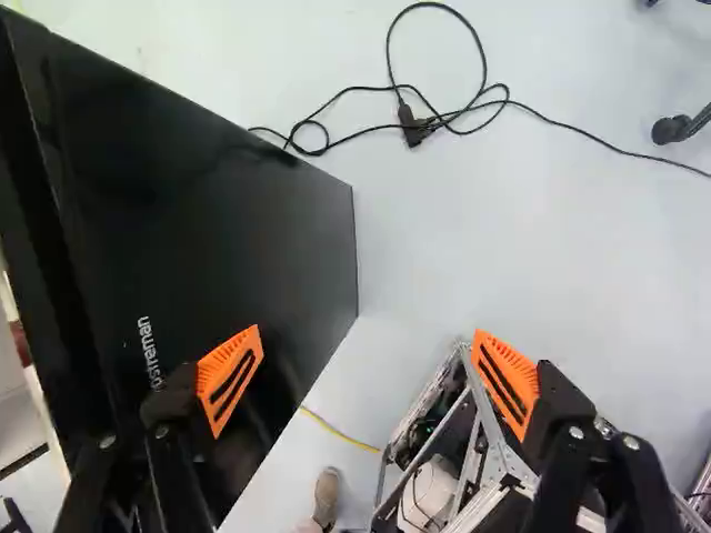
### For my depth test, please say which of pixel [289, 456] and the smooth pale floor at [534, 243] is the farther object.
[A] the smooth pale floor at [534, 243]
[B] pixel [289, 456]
B

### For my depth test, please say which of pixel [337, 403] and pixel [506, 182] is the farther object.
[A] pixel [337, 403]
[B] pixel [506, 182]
A

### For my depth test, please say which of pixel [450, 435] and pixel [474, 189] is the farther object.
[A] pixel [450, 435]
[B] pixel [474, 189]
B

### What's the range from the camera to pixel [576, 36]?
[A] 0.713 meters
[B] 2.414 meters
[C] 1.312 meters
A

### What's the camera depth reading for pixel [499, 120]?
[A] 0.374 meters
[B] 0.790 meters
B

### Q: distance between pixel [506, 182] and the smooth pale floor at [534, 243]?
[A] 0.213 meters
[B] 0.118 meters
A

